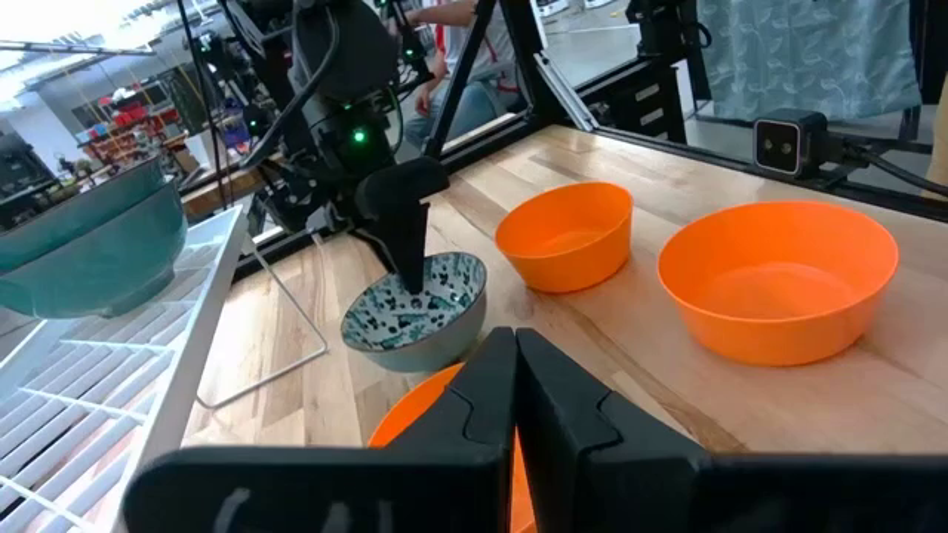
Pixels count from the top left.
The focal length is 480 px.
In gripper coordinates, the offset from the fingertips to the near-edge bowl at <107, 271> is 21.2 cm left, 3.3 cm down and 14.5 cm forward.
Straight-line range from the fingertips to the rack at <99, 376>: 24.1 cm.
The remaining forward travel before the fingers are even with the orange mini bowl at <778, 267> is 21.2 cm.
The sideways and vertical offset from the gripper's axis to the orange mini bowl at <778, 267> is 19.5 cm right and 5.4 cm down.
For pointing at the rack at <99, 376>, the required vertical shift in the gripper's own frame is down.
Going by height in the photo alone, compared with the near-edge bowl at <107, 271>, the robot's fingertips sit lower.
